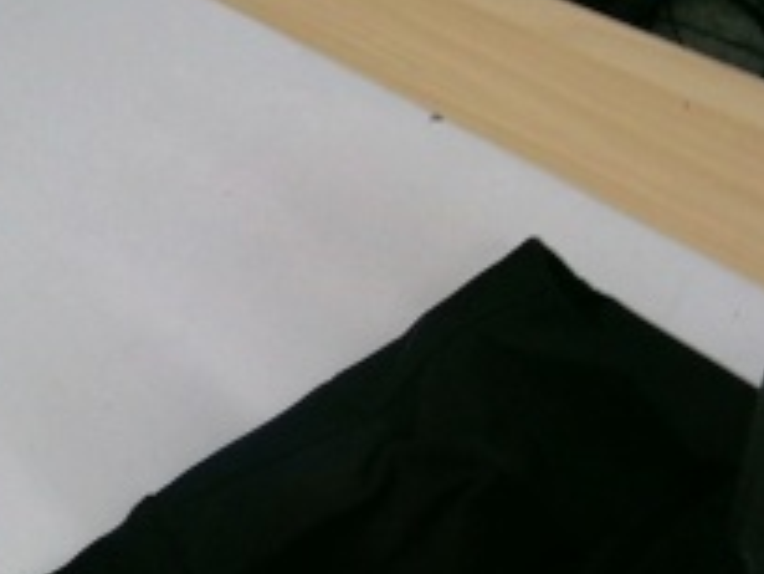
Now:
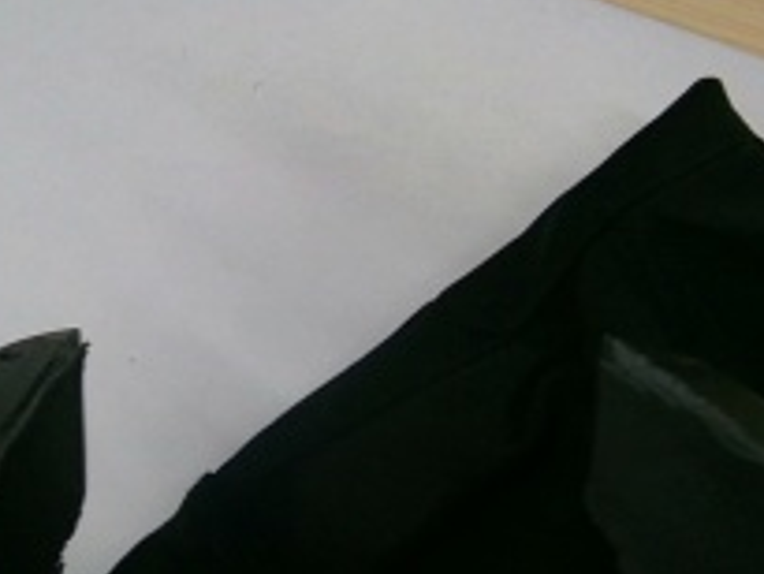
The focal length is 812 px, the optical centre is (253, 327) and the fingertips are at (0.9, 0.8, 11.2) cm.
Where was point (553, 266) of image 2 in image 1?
[407, 367]
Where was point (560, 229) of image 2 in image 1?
[417, 340]
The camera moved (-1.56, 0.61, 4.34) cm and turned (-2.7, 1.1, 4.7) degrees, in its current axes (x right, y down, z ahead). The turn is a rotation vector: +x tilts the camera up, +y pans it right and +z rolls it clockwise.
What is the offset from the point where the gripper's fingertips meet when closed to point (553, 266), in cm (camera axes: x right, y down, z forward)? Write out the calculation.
In image 1: (407, 367)
Lens distortion: small
With the camera's turn undone = (407, 367) rotated by (2.7, -1.1, -4.7) degrees = (392, 317)
Parallax in x = 392 - 553 = -161 px
Pixels from centre = 392 - 253 = 139 px
Depth = (focal length · move right - pixels from centre · move ahead) / parallax = (812 · (-1.56) - 139 · 4.34) / (-161) = (-1266.72 - 603.26) / (-161) = -1869.98 / (-161) = 11.6 cm
Right of the camera = (x - centre x) · depth / focal length = (553 - 253) · 11.6 / 812 = 4.3 cm
Down from the camera = (y - centre y) · depth / focal length = (266 - 327) · 11.6 / 812 = -0.9 cm
From the fingertips = (right, down, depth) - fingertips = (4.3, -0.9, 11.6) - (0.9, 0.8, 11.2) = (3.4, -1.7, 0.4) cm
Would the fingertips close on that exact spot? maybe
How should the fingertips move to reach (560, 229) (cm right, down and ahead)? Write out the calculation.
In image 1: (417, 340)
Lens distortion: small
With the camera's turn undone = (417, 340) rotated by (2.7, -1.1, -4.7) degrees = (400, 289)
Parallax in x = 400 - 560 = -160 px
Pixels from centre = 400 - 253 = 147 px
Depth = (focal length · move right - pixels from centre · move ahead) / parallax = (812 · (-1.56) - 147 · 4.34) / (-160) = (-1266.72 - 637.98) / (-160) = -1904.7 / (-160) = 11.9 cm
Right of the camera = (x - centre x) · depth / focal length = (560 - 253) · 11.9 / 812 = 4.5 cm
Down from the camera = (y - centre y) · depth / focal length = (229 - 327) · 11.9 / 812 = -1.4 cm
From the fingertips = (right, down, depth) - fingertips = (4.5, -1.4, 11.9) - (0.9, 0.8, 11.2) = (3.6, -2.2, 0.7) cm
Would the fingertips close on that exact spot? no
